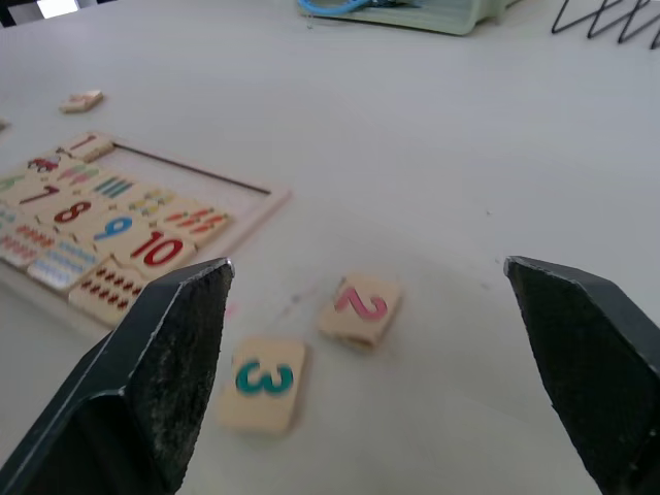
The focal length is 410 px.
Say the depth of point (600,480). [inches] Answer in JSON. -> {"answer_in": 2.7}
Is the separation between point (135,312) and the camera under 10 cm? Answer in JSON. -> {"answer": true}
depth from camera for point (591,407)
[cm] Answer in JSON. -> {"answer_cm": 7.0}
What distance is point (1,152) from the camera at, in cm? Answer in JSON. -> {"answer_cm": 31.1}
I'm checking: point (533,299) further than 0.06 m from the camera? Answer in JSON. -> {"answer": true}
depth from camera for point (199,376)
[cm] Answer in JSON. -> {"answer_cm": 7.8}
